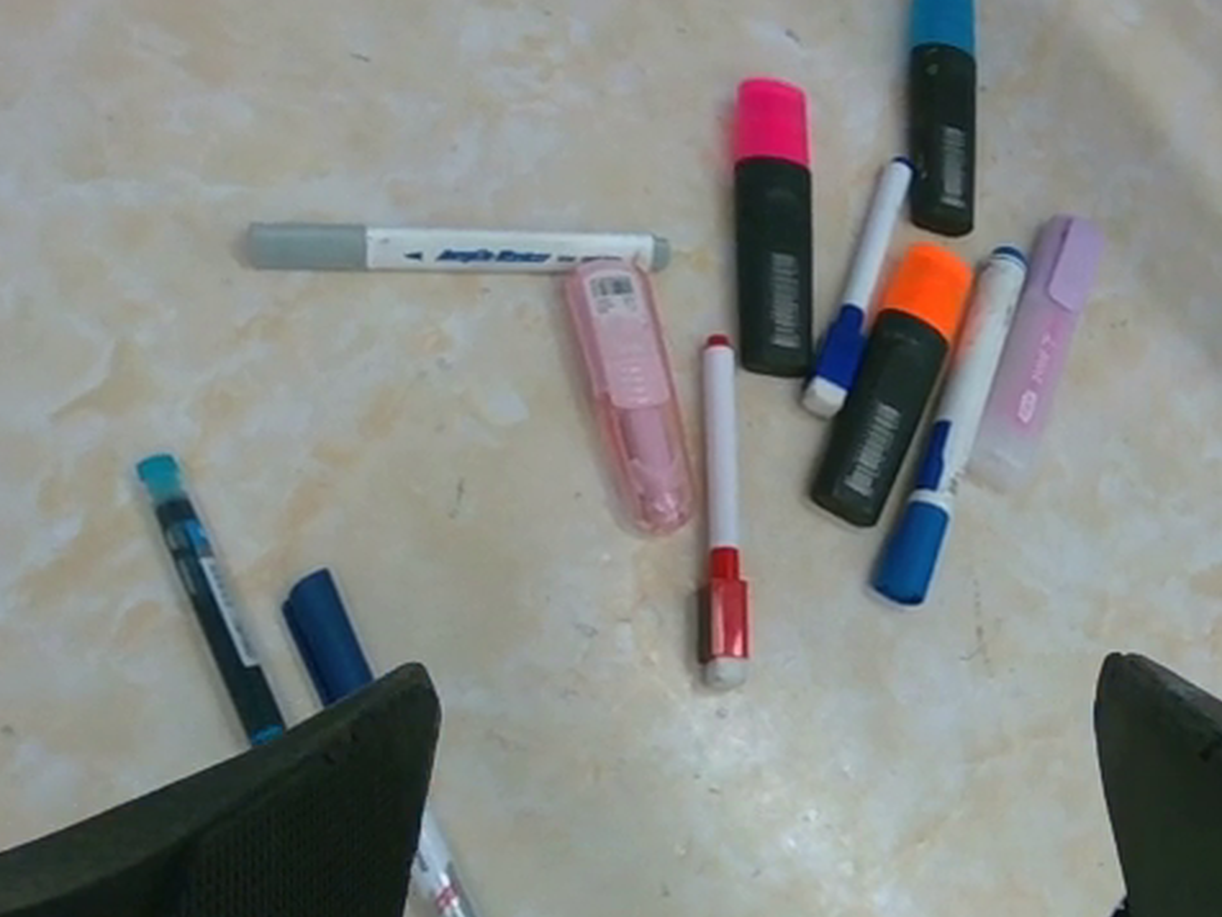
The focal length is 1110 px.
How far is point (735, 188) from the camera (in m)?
0.373
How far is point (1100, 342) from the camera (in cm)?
42.8
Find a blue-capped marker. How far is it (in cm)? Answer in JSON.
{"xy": [940, 98], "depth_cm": 41.1}
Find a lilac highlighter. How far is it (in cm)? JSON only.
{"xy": [1033, 350], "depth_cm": 39.4}
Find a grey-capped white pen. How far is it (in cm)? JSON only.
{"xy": [450, 247], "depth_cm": 32.5}
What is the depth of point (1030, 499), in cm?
39.2
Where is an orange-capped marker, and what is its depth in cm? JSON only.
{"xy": [894, 384], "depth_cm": 36.5}
